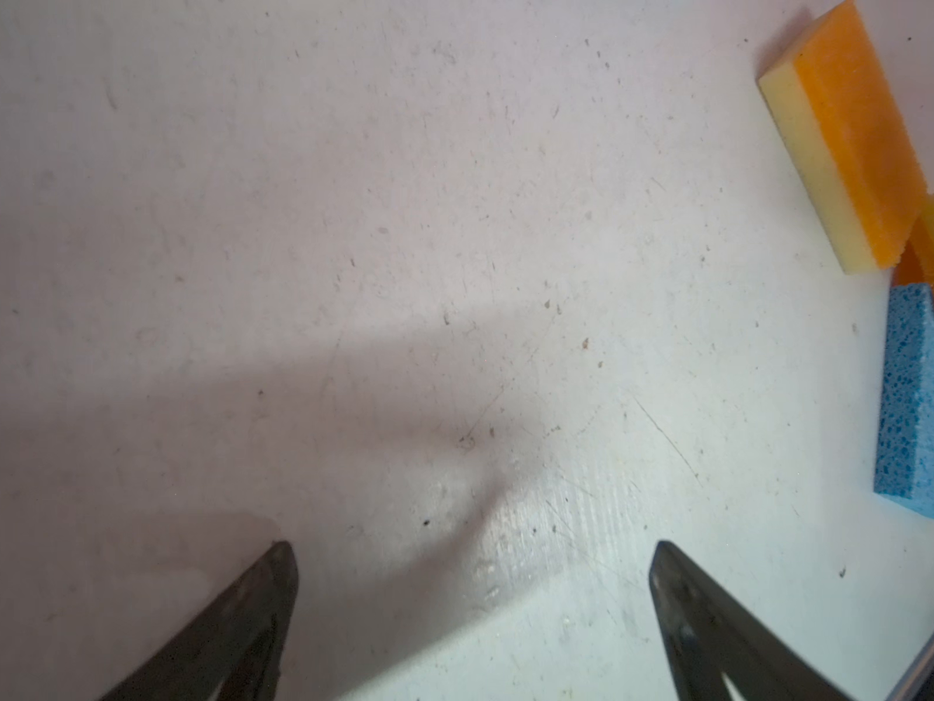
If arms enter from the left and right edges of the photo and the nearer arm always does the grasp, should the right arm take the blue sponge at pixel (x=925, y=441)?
Yes.

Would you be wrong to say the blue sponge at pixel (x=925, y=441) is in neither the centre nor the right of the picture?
Yes.

